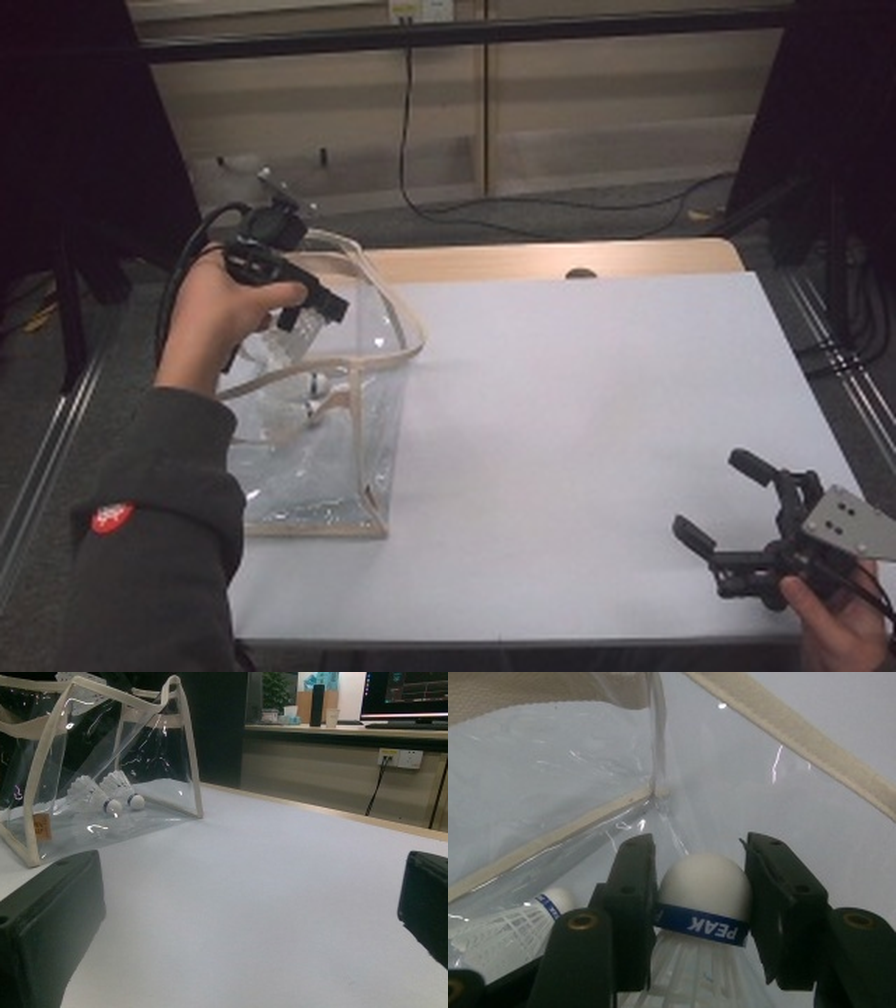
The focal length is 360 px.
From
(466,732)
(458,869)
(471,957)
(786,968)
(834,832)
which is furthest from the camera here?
(834,832)

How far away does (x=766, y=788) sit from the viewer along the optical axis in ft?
1.07

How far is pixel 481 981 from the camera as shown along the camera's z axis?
0.198ft

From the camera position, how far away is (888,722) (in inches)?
14.40

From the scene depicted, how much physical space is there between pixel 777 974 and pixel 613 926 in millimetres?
39

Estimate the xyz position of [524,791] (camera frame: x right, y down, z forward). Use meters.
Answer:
(-0.120, -0.039, 0.288)

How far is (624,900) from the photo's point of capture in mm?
77

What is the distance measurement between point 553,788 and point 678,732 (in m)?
0.12

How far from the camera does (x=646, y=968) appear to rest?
3.16 inches

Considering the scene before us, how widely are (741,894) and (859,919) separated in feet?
0.09

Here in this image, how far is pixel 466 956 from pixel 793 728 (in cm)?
24.8

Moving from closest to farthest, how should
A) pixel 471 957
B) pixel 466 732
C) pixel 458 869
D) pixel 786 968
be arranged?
pixel 786 968
pixel 471 957
pixel 458 869
pixel 466 732

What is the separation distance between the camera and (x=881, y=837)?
0.34m

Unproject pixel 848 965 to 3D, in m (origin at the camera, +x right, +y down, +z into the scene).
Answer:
(0.030, 0.022, 0.061)

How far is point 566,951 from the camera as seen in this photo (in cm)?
6.3

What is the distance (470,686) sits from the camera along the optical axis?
136 millimetres

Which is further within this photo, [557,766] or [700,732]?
[700,732]

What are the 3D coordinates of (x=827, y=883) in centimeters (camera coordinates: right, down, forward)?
(13.6, 3.8, 31.5)

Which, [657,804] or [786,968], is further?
[657,804]

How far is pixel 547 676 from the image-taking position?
13.9 cm

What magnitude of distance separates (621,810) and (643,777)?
3.6 cm

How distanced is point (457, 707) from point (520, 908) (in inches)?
6.14

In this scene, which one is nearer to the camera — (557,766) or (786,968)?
(786,968)
